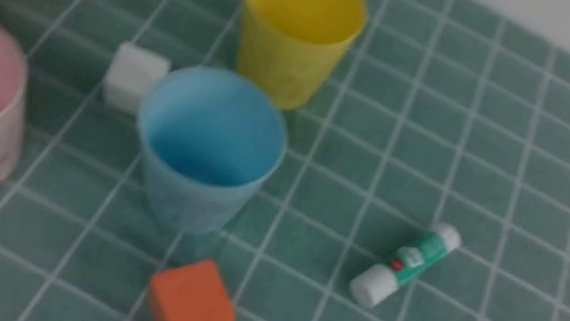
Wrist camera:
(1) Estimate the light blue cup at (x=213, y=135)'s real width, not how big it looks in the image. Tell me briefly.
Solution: 9.6 centimetres
